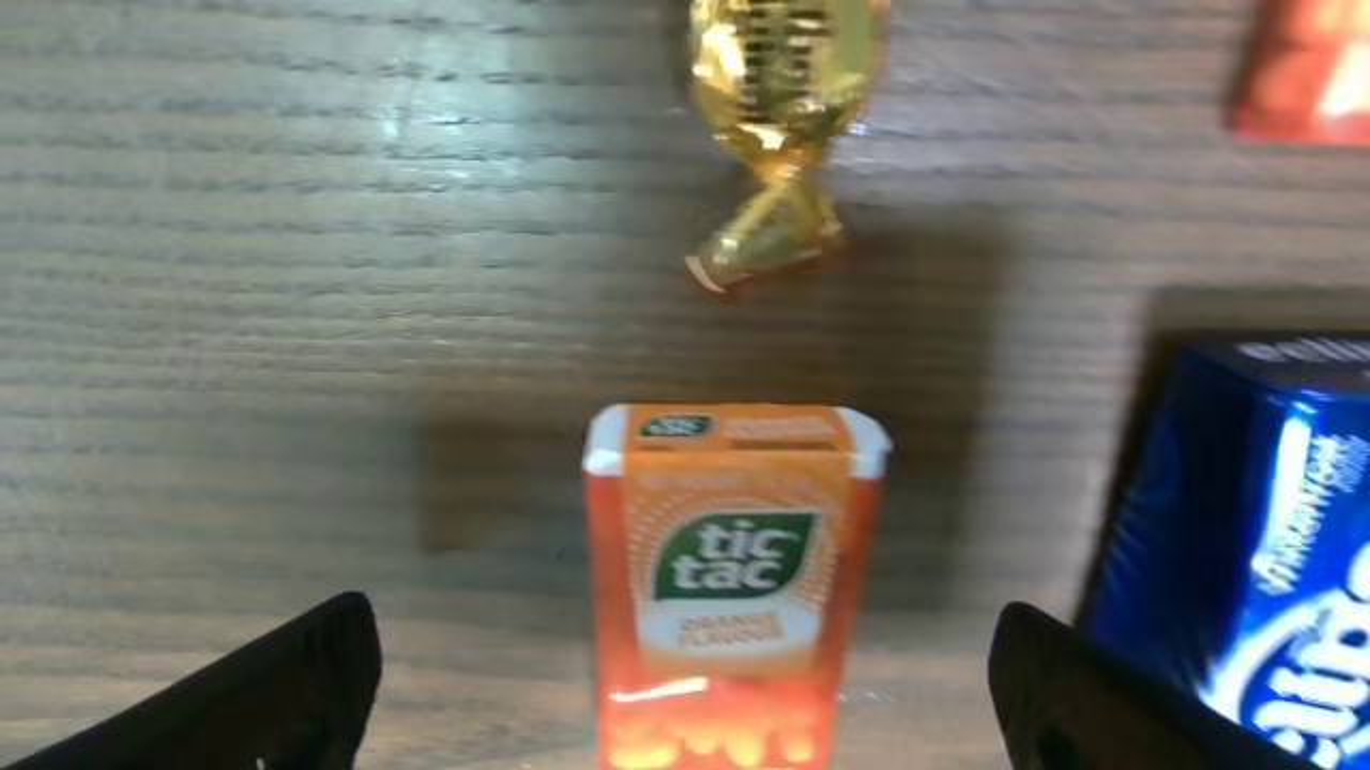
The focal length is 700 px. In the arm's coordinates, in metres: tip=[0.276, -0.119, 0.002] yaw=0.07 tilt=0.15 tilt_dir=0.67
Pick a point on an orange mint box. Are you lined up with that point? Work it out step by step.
Orange mint box: pixel (735, 578)
Spot straight below the gripper: (671, 637)
Gap right in the image ≈ 0.009 m
Gap up in the image ≈ 0.010 m
Image right, in the arm's axes = (cos(yaw), sin(yaw)) = (cos(0.07), sin(0.07)) = (0.998, 0.070)
Image up, in the arm's axes = (-sin(yaw), cos(yaw)) = (-0.070, 0.998)
Move = gap right * image right + gap up * image up = 0.009 * (0.998, 0.070) + 0.010 * (-0.070, 0.998) = (0.008, 0.011) m
Goal = tip + move = (0.276, -0.119) + (0.008, 0.011) = (0.284, -0.108) m
Length of the move = sqrt(0.008^2 + 0.011^2) = 0.014 m
Lined up (within 0.02 m)? 0.014 < 0.02, so yes
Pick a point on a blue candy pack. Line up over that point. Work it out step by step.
Blue candy pack: pixel (1261, 557)
Spot straight below the gripper: (671, 637)
Gap right in the image ≈ 0.070 m
Gap up in the image ≈ 0.018 m
Image right, in the arm's axes = (cos(yaw), sin(yaw)) = (cos(0.07), sin(0.07)) = (0.998, 0.070)
Image up, in the arm's axes = (-sin(yaw), cos(yaw)) = (-0.070, 0.998)
Move = gap right * image right + gap up * image up = 0.070 * (0.998, 0.070) + 0.018 * (-0.070, 0.998) = (0.069, 0.023) m
Goal = tip + move = (0.276, -0.119) + (0.069, 0.023) = (0.345, -0.096) m
Length of the move = sqrt(0.069^2 + 0.023^2) = 0.073 m
Lined up before moving (within 0.02 m)? 0.073 >= 0.02, so no
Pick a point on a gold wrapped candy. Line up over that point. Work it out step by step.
Gold wrapped candy: pixel (780, 88)
Spot straight below the gripper: (671, 637)
Gap right in the image ≈ 0.012 m
Gap up in the image ≈ 0.070 m
Image right, in the arm's axes = (cos(yaw), sin(yaw)) = (cos(0.07), sin(0.07)) = (0.998, 0.070)
Image up, in the arm's axes = (-sin(yaw), cos(yaw)) = (-0.070, 0.998)
Move = gap right * image right + gap up * image up = 0.012 * (0.998, 0.070) + 0.070 * (-0.070, 0.998) = (0.007, 0.071) m
Goal = tip + move = (0.276, -0.119) + (0.007, 0.071) = (0.283, -0.048) m
Length of the move = sqrt(0.007^2 + 0.071^2) = 0.071 m
Lined up before moving (within 0.02 m)? 0.071 >= 0.02, so no
